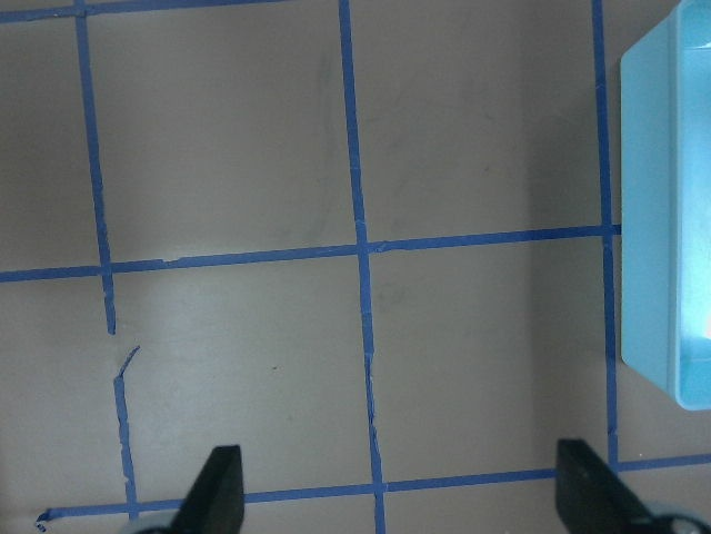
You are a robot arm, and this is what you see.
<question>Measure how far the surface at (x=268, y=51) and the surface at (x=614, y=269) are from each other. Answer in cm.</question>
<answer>approximately 39.2 cm</answer>
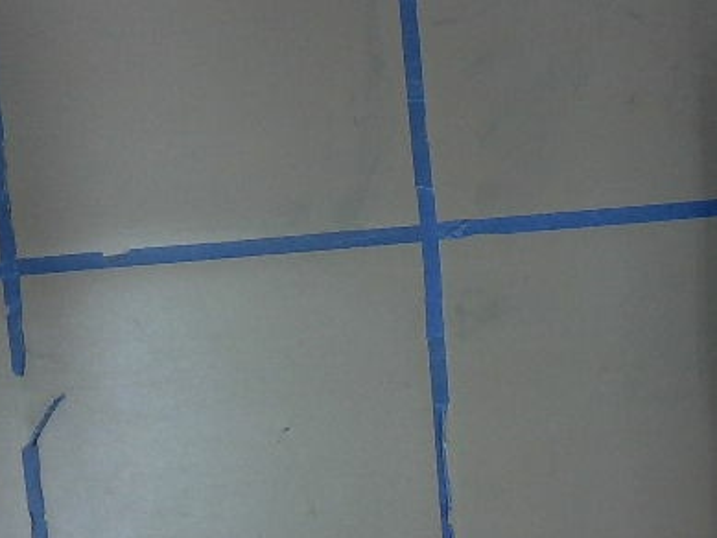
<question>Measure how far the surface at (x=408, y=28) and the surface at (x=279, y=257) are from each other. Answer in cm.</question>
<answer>approximately 15.2 cm</answer>
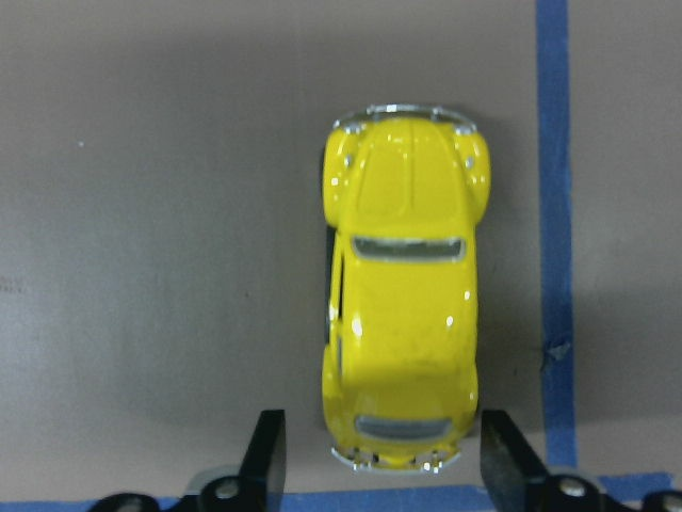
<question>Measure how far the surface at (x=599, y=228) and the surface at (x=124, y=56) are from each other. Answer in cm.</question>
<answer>approximately 17.1 cm</answer>
